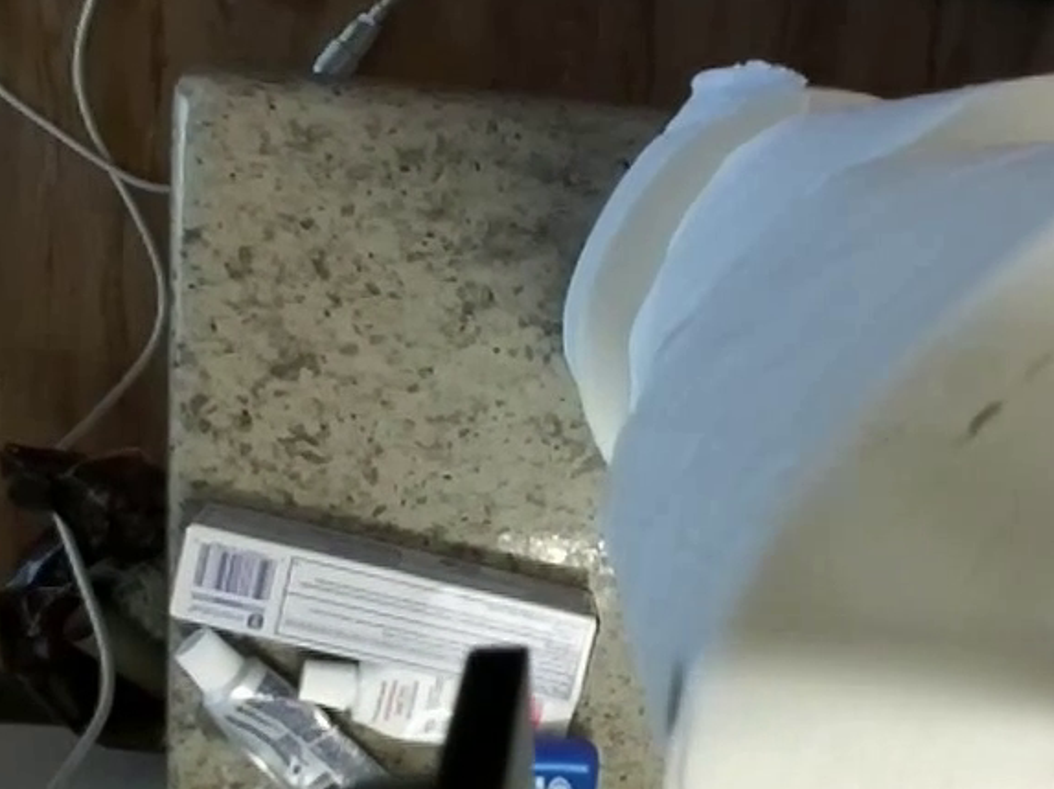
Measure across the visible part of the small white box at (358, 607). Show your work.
Actual size ≈ 14.2 cm
Edge pixels: (178, 562), (587, 664)
Size in pixels = √((587 - 178)² + (664 - 562)²) = 422 px
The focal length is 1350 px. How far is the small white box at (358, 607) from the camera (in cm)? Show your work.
Depth = focal length × actual size / size in pixels = 1350 × 14.2 / 422 = 45.4 cm
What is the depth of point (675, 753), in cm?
14.5
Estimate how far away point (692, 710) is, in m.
0.143
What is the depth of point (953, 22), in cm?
128.0
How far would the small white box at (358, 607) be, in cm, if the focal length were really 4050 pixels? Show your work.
Depth = focal length × actual size / size in pixels = 4050 × 14.2 / 422 = 136.3 cm
